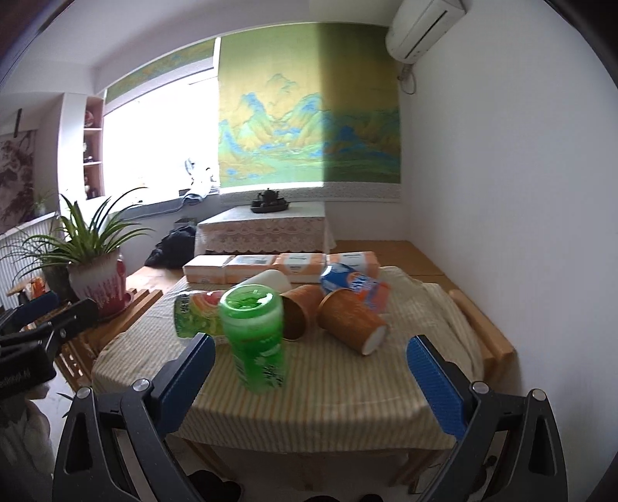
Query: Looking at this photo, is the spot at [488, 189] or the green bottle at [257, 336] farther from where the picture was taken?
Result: the spot at [488, 189]
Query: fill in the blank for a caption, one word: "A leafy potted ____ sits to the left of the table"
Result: Plant
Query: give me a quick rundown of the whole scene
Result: A table with a striped cloth holds a group of containers, including a green one standing upright, brown cups on their sides and a row of boxes behind them. Past it are a smaller cloth-covered surface with a dark teapot, a potted plant to the left and a window with a landscape-printed blind. Dark gripper fingers with blue pads show in the foreground.
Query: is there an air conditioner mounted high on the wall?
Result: Yes, a white one is mounted at the top right.
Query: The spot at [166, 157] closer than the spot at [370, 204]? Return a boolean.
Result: false
